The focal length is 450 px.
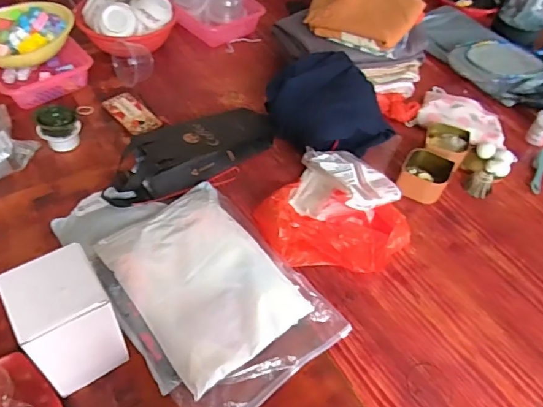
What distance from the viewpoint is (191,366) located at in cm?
65.8

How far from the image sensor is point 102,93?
112.6 centimetres

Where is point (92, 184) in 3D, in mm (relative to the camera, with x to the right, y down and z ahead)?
(-369, -40, 922)

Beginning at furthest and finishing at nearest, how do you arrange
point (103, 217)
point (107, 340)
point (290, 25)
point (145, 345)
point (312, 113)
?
point (290, 25), point (312, 113), point (103, 217), point (145, 345), point (107, 340)

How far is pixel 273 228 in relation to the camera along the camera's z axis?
824 mm

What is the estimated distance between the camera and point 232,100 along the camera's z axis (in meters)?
1.158

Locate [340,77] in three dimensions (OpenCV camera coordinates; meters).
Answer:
(0.148, -0.271, 0.976)

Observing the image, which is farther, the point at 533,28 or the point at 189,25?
the point at 533,28

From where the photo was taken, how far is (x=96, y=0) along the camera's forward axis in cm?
115.2

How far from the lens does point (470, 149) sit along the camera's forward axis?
3.485 feet

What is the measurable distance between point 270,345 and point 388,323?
22.0 centimetres

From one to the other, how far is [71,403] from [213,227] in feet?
1.137

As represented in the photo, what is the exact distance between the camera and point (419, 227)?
3.104 ft

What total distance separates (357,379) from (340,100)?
537 millimetres

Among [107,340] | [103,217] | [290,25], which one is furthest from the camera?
[290,25]

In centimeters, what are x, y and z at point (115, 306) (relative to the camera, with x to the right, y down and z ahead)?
(-25.5, 16.9, 73.2)

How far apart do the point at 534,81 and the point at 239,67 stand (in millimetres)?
803

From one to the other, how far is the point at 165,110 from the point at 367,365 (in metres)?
0.737

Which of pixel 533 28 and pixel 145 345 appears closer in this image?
pixel 145 345

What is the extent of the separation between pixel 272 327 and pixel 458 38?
43.28 inches

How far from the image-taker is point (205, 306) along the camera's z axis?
0.719m

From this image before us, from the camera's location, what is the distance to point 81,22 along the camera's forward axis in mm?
1154

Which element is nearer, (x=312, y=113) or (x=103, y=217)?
(x=103, y=217)
